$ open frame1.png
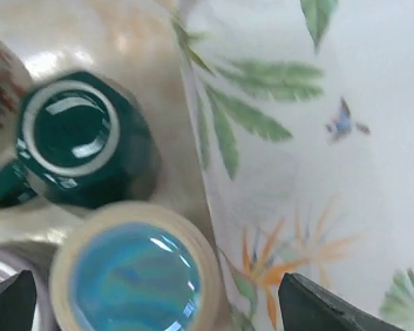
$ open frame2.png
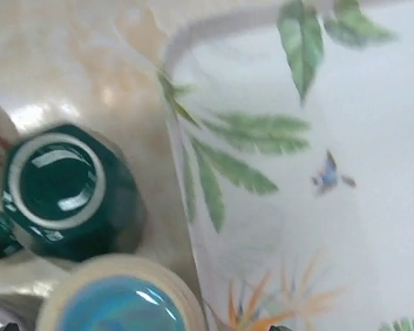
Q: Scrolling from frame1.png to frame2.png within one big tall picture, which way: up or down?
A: Up.
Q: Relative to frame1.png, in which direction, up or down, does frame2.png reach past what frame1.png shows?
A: Up.
